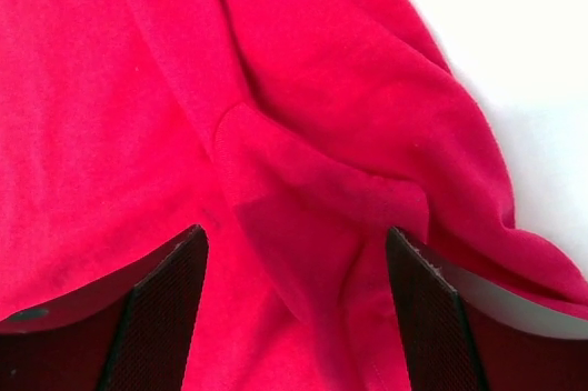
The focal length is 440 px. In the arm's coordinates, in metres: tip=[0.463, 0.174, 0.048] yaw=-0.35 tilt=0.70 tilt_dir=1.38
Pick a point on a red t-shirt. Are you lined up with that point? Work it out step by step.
Red t-shirt: pixel (311, 196)
Going straight down, the gripper lands at: (299, 224)
Error right in the picture ≈ 0.004 m
Error up in the picture ≈ 0.011 m
Picture right, in the arm's axes = (cos(yaw), sin(yaw)) = (cos(-0.35), sin(-0.35)) = (0.939, -0.343)
Picture up, in the arm's axes = (-sin(yaw), cos(yaw)) = (0.343, 0.939)
Move = error right × picture right + error up × picture up = 0.004 × (0.939, -0.343) + 0.011 × (0.343, 0.939) = (0.008, 0.009) m
Target = tip + move = (0.463, 0.174) + (0.008, 0.009) = (0.471, 0.183) m
Distance to move = √(0.008² + 0.009²) = 0.012 m
Lined up (within 0.02 m)? 0.012 < 0.02, so yes
